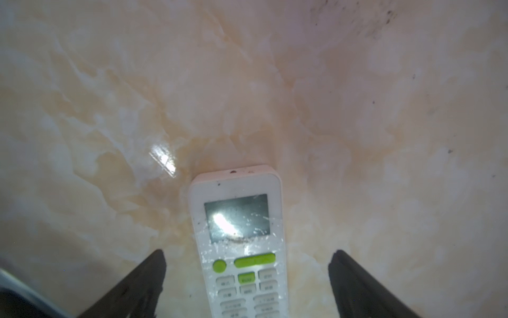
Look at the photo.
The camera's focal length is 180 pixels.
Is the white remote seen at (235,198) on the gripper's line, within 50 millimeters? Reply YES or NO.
YES.
